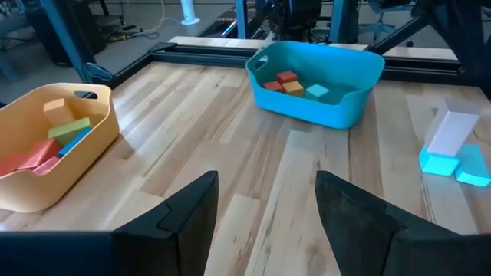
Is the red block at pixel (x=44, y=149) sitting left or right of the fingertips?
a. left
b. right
a
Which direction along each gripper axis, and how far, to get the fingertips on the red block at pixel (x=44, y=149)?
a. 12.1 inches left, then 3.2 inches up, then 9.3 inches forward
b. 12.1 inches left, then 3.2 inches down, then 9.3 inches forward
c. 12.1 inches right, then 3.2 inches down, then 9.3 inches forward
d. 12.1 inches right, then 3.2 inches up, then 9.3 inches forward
b
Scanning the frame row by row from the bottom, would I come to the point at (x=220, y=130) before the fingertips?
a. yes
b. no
b
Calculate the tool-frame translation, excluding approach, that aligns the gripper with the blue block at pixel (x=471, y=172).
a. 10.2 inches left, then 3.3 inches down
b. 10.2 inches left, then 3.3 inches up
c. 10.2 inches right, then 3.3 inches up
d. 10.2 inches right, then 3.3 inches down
d
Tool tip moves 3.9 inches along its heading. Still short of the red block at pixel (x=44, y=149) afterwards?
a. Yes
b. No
a
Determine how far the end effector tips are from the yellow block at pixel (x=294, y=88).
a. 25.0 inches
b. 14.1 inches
b
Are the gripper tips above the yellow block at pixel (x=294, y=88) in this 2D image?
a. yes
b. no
b
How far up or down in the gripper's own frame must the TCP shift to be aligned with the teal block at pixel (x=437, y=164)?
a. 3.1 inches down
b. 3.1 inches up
a
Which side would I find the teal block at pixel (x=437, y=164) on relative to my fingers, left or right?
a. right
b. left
a
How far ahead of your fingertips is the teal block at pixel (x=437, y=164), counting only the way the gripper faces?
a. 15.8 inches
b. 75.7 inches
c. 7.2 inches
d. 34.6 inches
c
